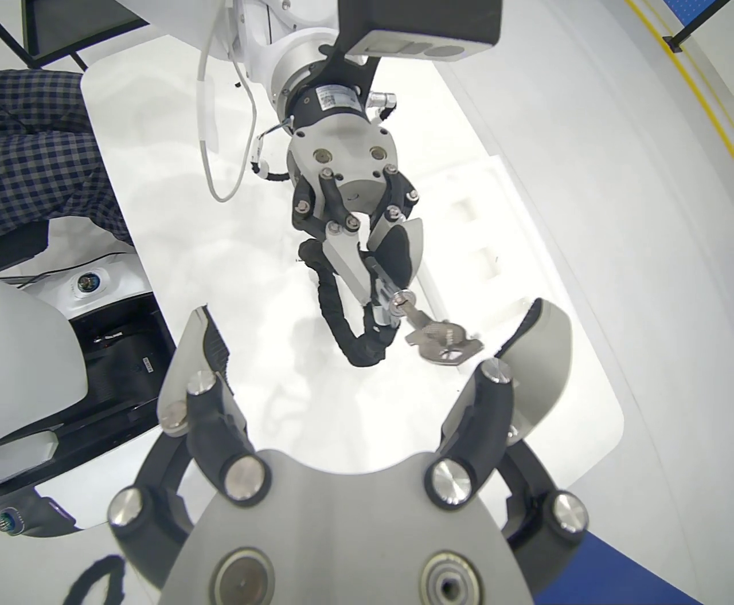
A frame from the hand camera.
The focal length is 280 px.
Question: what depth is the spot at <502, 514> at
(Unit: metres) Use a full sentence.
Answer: The camera sees the spot at <502, 514> at a depth of 0.40 meters.

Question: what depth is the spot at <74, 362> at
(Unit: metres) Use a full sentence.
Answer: The camera sees the spot at <74, 362> at a depth of 0.34 meters.

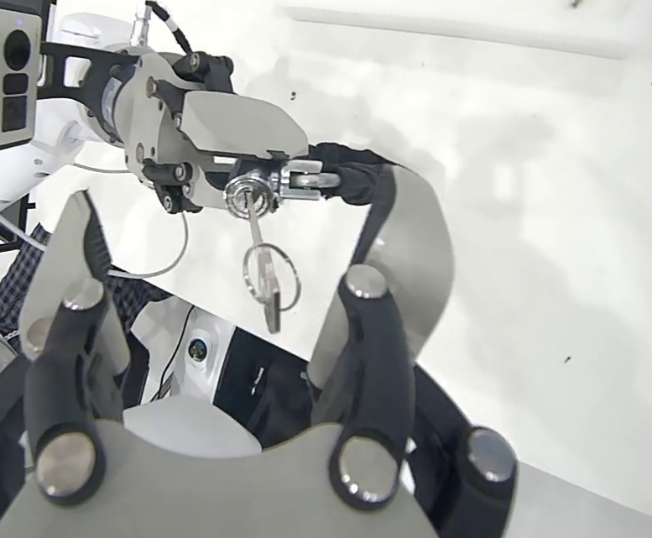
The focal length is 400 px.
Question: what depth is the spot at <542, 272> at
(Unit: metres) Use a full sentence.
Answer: The camera sees the spot at <542, 272> at a depth of 0.39 meters.

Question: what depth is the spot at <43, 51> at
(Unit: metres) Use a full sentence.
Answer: The camera sees the spot at <43, 51> at a depth of 0.18 meters.

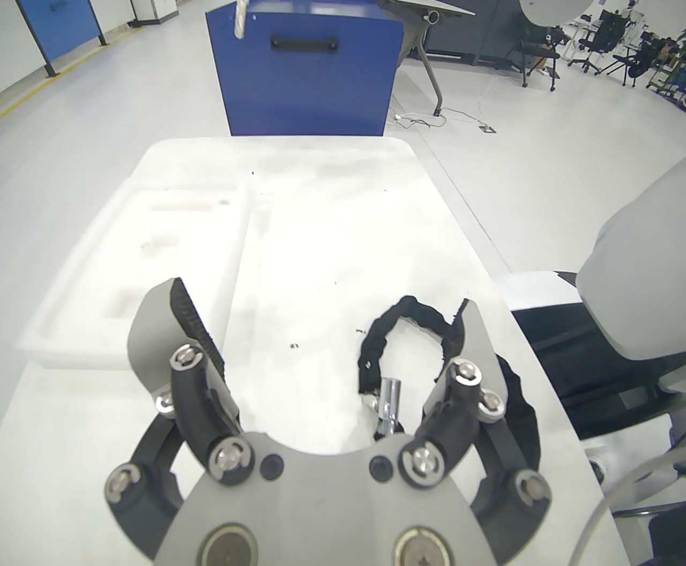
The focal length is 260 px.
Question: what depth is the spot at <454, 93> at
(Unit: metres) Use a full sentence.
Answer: The camera sees the spot at <454, 93> at a depth of 2.66 meters.

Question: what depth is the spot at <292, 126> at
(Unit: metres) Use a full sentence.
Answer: The camera sees the spot at <292, 126> at a depth of 0.64 meters.

